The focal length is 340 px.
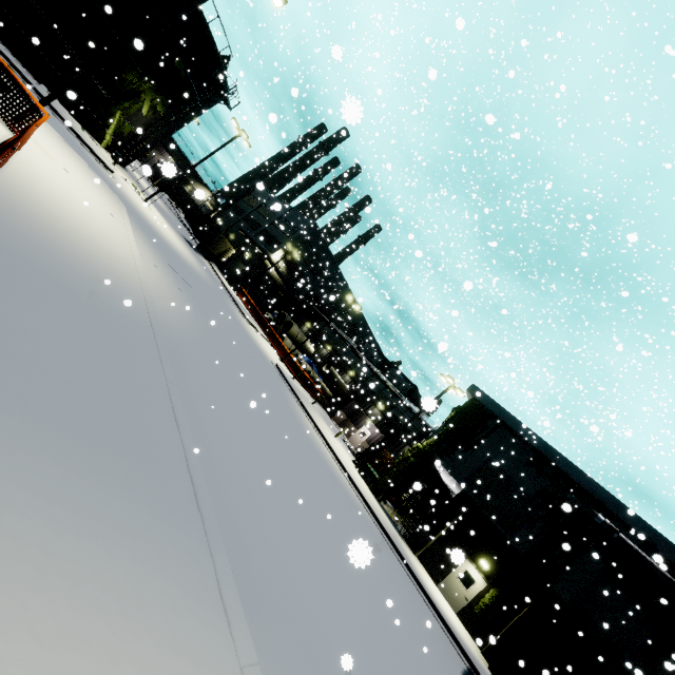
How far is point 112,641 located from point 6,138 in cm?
1200

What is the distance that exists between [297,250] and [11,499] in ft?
159

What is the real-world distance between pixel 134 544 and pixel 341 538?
29.3 ft

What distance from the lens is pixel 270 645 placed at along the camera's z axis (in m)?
4.67

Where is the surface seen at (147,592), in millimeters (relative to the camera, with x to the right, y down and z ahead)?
(-1840, 2462, 3262)

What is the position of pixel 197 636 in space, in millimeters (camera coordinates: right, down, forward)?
(-1414, 3026, 3416)

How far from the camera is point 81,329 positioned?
5.54 m

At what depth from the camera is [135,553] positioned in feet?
11.3

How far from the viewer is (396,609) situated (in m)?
10.9

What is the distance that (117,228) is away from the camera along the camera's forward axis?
497 inches

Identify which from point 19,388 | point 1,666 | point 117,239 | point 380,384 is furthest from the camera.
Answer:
point 380,384

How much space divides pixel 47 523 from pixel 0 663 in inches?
40.1

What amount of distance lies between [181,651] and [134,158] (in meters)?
39.0

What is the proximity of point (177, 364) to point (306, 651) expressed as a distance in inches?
269

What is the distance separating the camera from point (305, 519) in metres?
9.31

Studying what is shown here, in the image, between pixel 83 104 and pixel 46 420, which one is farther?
pixel 83 104

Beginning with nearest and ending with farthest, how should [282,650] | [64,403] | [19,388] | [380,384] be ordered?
[19,388] < [64,403] < [282,650] < [380,384]

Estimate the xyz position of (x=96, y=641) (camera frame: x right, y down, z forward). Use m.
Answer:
(-1.86, 2.35, 2.61)

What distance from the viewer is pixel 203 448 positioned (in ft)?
22.9

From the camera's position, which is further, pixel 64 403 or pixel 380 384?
pixel 380 384

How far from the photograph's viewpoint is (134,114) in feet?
88.3

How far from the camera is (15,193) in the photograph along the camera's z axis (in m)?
6.98
